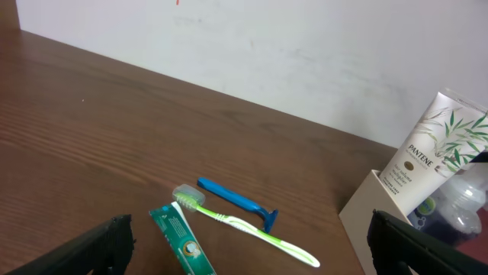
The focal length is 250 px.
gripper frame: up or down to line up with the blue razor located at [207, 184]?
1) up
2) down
2
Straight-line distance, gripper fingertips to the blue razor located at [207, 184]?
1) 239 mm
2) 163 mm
1
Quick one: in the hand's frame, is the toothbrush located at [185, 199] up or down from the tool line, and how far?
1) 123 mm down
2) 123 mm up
1
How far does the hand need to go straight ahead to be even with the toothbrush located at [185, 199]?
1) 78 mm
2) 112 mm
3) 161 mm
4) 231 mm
3
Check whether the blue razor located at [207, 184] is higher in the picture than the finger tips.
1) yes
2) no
1
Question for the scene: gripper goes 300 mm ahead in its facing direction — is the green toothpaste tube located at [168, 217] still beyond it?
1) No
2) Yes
1
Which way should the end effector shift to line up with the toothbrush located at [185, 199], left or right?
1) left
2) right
1
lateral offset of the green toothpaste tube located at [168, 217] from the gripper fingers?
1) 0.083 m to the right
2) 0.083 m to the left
2
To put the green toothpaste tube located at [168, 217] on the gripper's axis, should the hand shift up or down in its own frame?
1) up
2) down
2
